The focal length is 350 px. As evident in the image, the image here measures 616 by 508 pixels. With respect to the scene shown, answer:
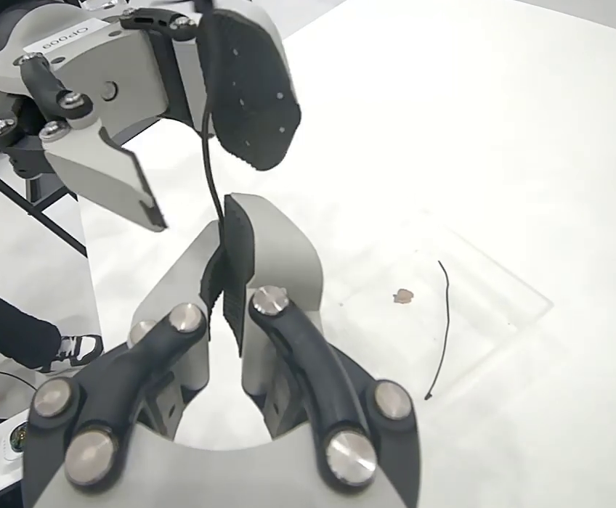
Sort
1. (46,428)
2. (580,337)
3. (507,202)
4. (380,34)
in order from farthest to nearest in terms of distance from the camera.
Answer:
(380,34) → (507,202) → (580,337) → (46,428)

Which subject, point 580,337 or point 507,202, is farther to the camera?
point 507,202

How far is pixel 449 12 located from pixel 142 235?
0.45 m

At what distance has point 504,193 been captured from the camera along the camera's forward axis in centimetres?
30.3

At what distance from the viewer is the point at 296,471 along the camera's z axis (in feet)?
0.21

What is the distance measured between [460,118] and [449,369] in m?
0.23

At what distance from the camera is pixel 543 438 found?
228mm

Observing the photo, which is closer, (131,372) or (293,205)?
(131,372)

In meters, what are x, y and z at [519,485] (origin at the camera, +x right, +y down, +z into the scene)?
(0.109, 0.121, 0.220)

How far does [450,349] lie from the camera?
0.853 feet

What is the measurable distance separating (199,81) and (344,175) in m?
0.22

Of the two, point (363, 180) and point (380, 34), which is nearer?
point (363, 180)

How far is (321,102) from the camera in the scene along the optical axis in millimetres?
403

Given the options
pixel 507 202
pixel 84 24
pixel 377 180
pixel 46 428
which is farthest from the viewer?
pixel 377 180

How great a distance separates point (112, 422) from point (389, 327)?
22.9 centimetres

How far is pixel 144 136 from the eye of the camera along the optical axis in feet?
1.46

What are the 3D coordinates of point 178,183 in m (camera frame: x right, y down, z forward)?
(-0.150, -0.078, 0.387)

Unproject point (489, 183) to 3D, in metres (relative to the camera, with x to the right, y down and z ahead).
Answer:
(0.144, -0.056, 0.309)

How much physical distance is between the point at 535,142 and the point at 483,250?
11.4 centimetres

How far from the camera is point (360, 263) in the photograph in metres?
0.30

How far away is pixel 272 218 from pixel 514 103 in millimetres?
336

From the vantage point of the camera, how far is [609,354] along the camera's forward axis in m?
0.24

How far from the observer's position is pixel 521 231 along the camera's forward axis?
0.29m
